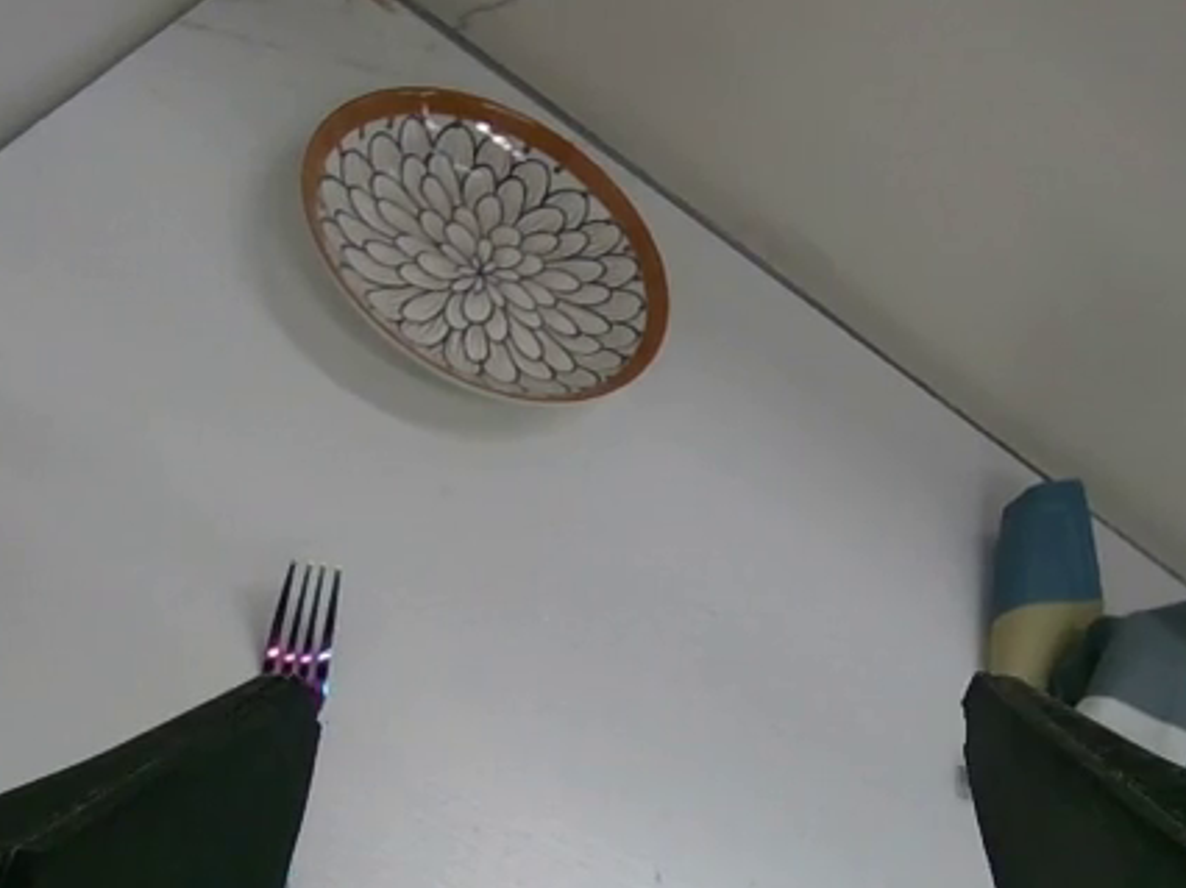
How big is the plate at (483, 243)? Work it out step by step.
Physical size ~ 20.1 cm
Edge pixels: (312, 138), (655, 350)
Size in the image = sqrt((655 - 312)**2 + (350 - 138)**2) = 403 px
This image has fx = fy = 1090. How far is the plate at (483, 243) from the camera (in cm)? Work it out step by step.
Distance = focal length * physical size / size in the image = 1090 * 20.1 / 403 = 54.4 cm
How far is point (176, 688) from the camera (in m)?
0.422
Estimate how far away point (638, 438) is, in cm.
60.2
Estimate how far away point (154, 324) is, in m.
0.484
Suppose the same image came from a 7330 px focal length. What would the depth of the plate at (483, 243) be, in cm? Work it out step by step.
Distance = focal length * physical size / size in the image = 7330 * 20.1 / 403 = 365.6 cm
